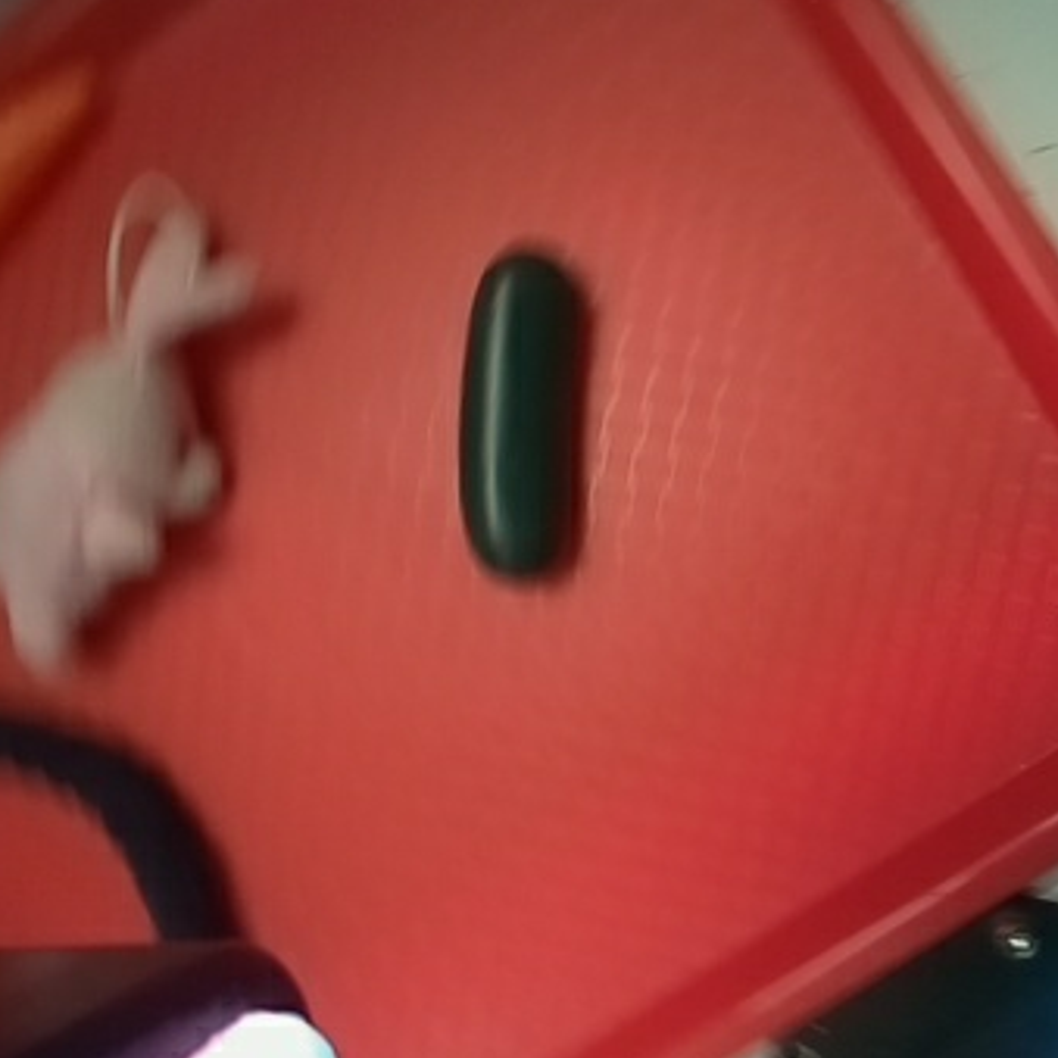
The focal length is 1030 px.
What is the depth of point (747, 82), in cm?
24.3
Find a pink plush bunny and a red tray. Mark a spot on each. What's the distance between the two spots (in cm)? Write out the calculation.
Pink plush bunny: at (107, 463), depth ≈ 23.0 cm
Red tray: at (884, 635), depth ≈ 25.3 cm
Offset in the image plane ≈ 18.5 cm
Depth offset = 25.3 - 23.0 = 2.3 cm
Distance = √(offset in the image plane² + depth offset²) = √(18.5² + 2.3²) = 18.6 cm
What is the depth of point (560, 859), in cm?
26.5
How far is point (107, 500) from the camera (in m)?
0.232
